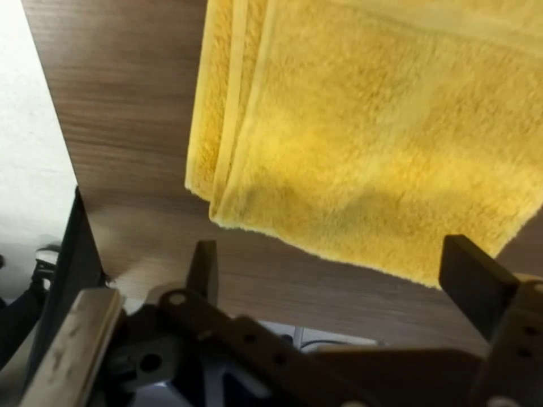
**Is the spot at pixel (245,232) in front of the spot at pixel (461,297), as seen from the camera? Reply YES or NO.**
NO.

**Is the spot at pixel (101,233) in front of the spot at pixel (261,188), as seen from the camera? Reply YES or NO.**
NO.

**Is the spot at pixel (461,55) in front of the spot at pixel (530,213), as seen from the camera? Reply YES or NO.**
YES.

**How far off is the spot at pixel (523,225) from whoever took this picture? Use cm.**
Around 22.4 cm.

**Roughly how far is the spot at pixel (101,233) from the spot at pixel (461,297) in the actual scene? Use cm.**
Around 24.8 cm.

